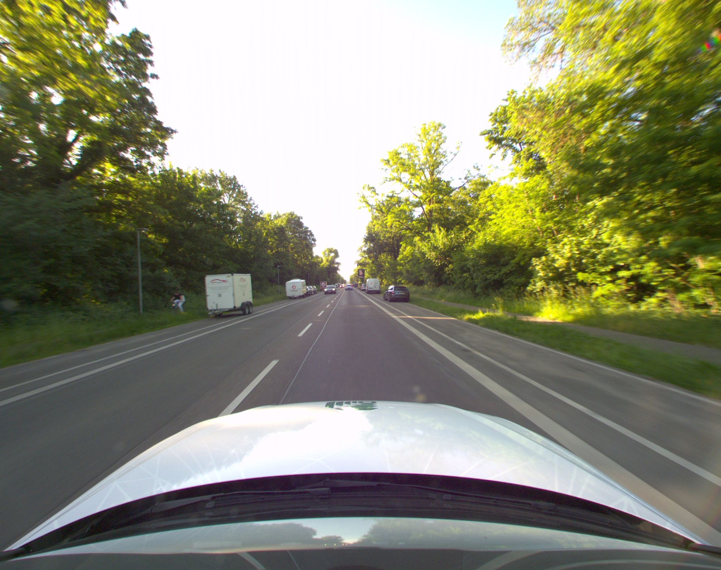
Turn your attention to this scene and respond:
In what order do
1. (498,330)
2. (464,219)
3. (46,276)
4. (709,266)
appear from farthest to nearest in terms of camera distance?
(464,219) > (46,276) > (709,266) > (498,330)

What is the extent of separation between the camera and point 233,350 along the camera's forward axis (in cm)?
753

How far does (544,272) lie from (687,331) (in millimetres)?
7823

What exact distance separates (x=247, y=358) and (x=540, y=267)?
15590 mm

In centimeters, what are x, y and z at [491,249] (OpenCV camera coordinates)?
(898, -243, 2211)

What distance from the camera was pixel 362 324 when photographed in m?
11.6

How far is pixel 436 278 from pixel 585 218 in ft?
59.3

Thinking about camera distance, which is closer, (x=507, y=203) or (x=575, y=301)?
(x=575, y=301)

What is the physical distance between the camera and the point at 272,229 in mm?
72162

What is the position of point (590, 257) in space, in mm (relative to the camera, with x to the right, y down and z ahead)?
(11516, -1361, 16297)

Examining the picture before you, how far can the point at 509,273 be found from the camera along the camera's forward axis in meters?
21.3

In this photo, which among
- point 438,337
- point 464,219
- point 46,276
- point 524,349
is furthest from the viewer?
point 464,219

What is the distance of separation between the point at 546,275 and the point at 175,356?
1671cm

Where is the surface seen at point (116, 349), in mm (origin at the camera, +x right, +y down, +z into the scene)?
(-6849, 1785, 8486)

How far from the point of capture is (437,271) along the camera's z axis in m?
34.3

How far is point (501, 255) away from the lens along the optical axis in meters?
21.7

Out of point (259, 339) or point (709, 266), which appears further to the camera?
point (709, 266)

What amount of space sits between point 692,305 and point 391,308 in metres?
13.1

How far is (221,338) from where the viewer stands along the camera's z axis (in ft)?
31.0

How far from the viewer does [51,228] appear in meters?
13.2

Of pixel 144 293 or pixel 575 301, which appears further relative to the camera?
pixel 144 293

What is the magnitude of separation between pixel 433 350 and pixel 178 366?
17.6 ft

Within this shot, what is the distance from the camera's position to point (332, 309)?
61.9 feet
